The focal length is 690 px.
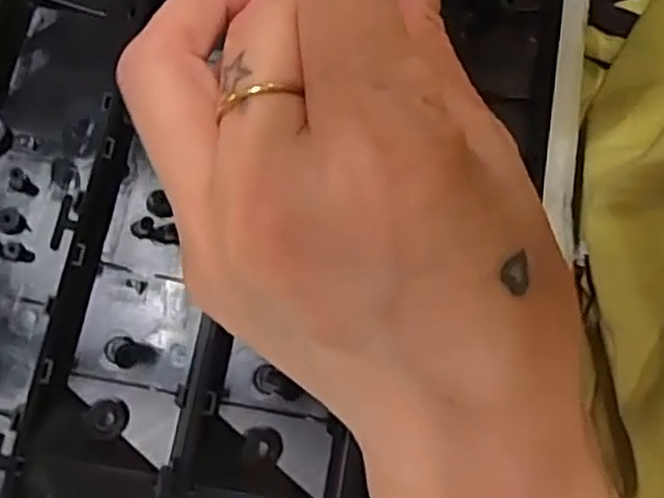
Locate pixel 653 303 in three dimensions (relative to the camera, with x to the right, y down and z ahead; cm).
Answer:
(10.6, 1.7, 24.3)

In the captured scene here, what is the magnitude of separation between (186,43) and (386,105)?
49 mm

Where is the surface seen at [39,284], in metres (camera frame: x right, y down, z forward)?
(-0.103, 0.012, 0.239)

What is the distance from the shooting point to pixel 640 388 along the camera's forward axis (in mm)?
244

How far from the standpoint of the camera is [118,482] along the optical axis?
0.755ft

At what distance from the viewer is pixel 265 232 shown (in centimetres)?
11.5

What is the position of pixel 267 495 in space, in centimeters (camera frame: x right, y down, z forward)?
(-2.2, 7.8, 23.4)

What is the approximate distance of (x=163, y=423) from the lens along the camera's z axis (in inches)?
9.19

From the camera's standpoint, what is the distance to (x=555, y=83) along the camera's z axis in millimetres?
270

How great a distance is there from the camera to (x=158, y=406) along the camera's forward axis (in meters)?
0.235

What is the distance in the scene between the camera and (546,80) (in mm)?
263

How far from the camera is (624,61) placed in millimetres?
304

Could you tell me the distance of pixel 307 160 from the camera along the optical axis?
4.44 inches

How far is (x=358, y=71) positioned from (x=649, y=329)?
174mm

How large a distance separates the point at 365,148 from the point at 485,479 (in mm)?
73

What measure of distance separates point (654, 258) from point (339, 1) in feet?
0.538
